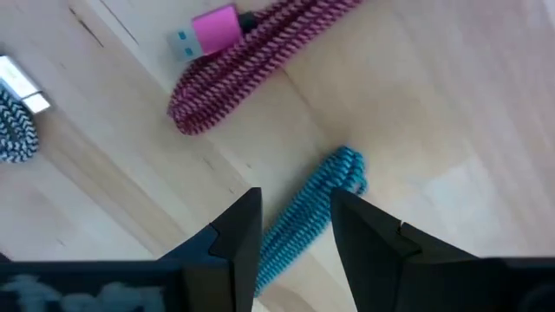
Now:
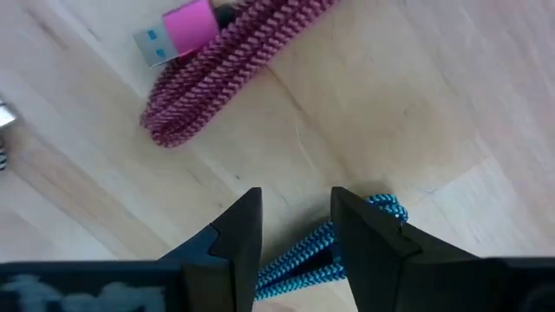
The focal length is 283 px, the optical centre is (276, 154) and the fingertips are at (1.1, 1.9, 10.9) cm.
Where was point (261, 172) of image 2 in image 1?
[270, 161]
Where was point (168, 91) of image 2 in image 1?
[193, 85]
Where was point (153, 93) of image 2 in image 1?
[178, 86]
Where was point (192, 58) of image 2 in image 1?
[217, 58]
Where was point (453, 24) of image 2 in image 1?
[444, 36]
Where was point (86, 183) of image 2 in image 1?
[109, 166]
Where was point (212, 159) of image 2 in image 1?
[227, 149]
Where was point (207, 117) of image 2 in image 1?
[228, 109]
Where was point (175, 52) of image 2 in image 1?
[202, 51]
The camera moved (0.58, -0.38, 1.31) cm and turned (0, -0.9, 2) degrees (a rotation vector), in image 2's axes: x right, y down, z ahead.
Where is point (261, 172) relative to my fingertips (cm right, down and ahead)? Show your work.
Same point in image 1: (270, 161)
Lens distortion: small
Without the rotation = (270, 161) rotated by (0, 0.9, -2) degrees = (275, 161)
Disparity in x = 275 - 261 = 14 px
Pixels from centre = 275 - 276 = -1 px
Depth = (focal length × move right - pixels from centre × move ahead) / disparity = (283 × 0.58 - (-1) × 1.31) / 14 = (164.14 - (-1.31)) / 14 = 165.45 / 14 = 11.8 cm
Right of the camera = (x - centre x) × depth / focal length = (261 - 276) × 11.8 / 283 = -0.6 cm
Down from the camera = (y - centre y) × depth / focal length = (172 - 154) × 11.8 / 283 = 0.8 cm
From the fingertips = (right, down, depth) - fingertips = (-0.6, 0.8, 11.8) - (1.1, 1.9, 10.9) = (-1.7, -1.1, 0.9) cm
Between the fingers? maybe
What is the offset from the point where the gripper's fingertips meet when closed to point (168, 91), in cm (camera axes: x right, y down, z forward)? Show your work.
Same point in image 1: (193, 85)
Lens distortion: small
Without the rotation = (193, 85) rotated by (0, 0.9, -2) degrees = (195, 88)
Disparity in x = 195 - 168 = 27 px
Pixels from centre = 195 - 276 = -81 px
Depth = (focal length × move right - pixels from centre × move ahead) / disparity = (283 × 0.58 - (-81) × 1.31) / 27 = (164.14 - (-106.11)) / 27 = 270.25 / 27 = 10.0 cm
Right of the camera = (x - centre x) × depth / focal length = (168 - 276) × 10.0 / 283 = -3.8 cm
Down from the camera = (y - centre y) × depth / focal length = (91 - 154) × 10.0 / 283 = -2.2 cm
From the fingertips = (right, down, depth) - fingertips = (-3.8, -2.2, 10.0) - (1.1, 1.9, 10.9) = (-4.9, -4.1, -0.9) cm
Between the fingers? no
